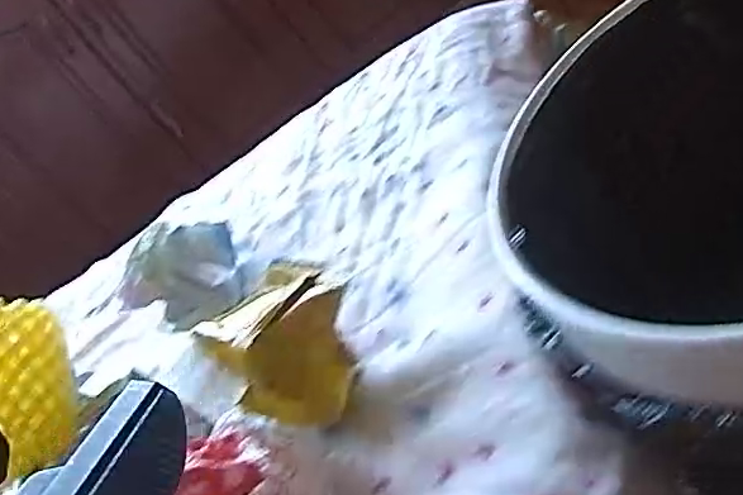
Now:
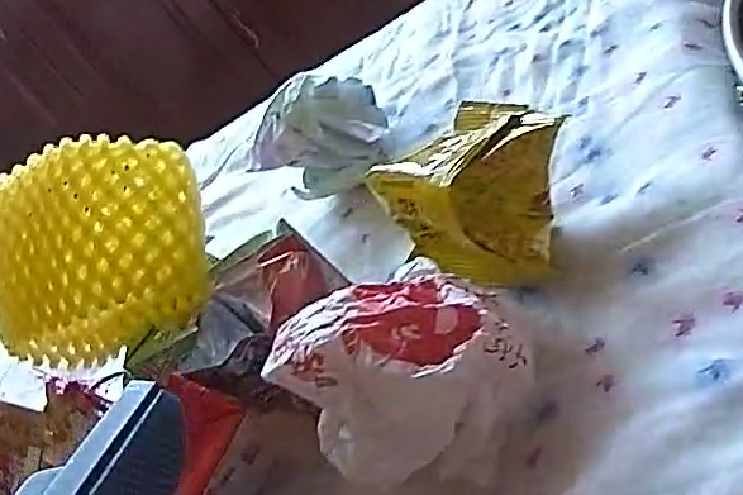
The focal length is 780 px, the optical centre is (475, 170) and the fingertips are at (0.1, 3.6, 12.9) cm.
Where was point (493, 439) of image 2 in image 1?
out of view
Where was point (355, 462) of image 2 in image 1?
out of view
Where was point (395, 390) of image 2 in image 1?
out of view
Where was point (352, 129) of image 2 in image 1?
[200, 274]
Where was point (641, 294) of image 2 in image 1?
[417, 439]
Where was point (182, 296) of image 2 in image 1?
[56, 438]
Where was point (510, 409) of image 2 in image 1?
out of view
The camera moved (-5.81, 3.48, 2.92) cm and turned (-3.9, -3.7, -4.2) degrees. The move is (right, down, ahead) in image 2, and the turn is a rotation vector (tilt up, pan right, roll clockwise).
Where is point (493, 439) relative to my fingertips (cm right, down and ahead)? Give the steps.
Match in image 1: out of view, so can't triangulate
Depth by eye ≈ 20.0 cm
Right of the camera ≈ 0.5 cm
Down from the camera ≈ 7.2 cm
From the fingertips = (right, down, depth) - fingertips = (0.5, 7.2, 20.0) - (0.1, 3.6, 12.9) = (0.4, 3.6, 7.1) cm
Would the fingertips close on that exact spot? no
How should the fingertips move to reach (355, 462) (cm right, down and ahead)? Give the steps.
Match in image 1: out of view, so can't triangulate
Depth by eye ≈ 19.1 cm
Right of the camera ≈ -3.1 cm
Down from the camera ≈ 7.6 cm
From the fingertips = (right, down, depth) - fingertips = (-3.1, 7.6, 19.1) - (0.1, 3.6, 12.9) = (-3.2, 4.0, 6.2) cm
Would the fingertips close on that exact spot? no
